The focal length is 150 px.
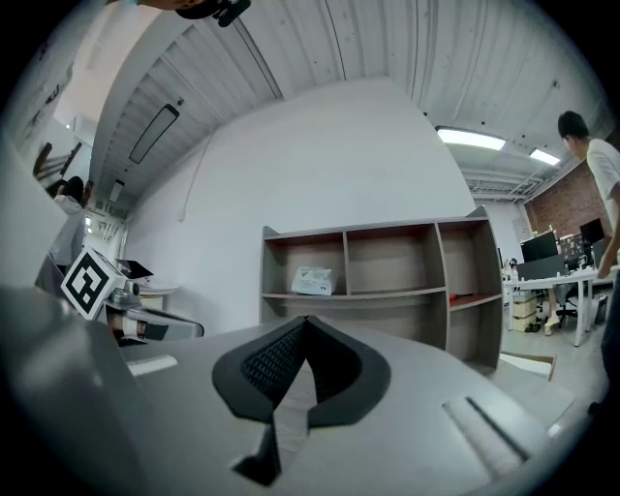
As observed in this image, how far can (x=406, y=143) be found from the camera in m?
0.613

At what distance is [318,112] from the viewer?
853 millimetres

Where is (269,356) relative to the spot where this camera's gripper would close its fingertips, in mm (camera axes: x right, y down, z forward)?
(-14, 3, -44)

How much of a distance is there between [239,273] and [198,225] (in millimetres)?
582

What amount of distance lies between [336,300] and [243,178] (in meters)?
0.918

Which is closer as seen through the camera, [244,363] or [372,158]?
[244,363]

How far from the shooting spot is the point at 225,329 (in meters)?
0.654

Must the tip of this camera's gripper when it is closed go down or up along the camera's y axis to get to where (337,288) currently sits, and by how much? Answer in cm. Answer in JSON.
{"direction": "down", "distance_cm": 11.2}

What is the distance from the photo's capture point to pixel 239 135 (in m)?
1.066

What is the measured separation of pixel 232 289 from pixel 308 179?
699 mm

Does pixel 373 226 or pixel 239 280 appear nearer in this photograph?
pixel 373 226

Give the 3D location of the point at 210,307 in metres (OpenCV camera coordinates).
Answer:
(-0.575, 0.354, 0.715)

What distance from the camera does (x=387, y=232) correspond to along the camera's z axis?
488 millimetres

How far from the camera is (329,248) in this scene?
60.2 cm

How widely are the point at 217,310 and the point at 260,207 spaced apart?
0.622 meters

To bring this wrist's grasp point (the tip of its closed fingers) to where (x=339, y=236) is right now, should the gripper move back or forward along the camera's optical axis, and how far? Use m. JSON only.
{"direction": "forward", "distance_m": 0.416}

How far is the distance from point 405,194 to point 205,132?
90.13 inches

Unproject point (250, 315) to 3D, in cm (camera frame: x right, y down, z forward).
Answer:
(-28.7, 33.1, 63.6)

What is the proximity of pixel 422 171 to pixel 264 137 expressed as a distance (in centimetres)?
107.2

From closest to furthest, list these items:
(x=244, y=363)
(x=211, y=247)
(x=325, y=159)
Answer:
(x=244, y=363) < (x=325, y=159) < (x=211, y=247)

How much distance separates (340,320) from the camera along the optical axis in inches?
20.55

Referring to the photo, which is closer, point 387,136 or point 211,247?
point 387,136

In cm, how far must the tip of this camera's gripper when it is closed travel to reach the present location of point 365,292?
44.4

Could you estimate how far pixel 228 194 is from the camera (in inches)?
34.76

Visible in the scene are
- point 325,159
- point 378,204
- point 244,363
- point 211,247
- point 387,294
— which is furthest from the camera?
point 211,247

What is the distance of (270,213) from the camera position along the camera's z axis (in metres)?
0.737

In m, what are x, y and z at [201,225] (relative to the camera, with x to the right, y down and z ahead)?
(-0.782, -0.151, 0.901)
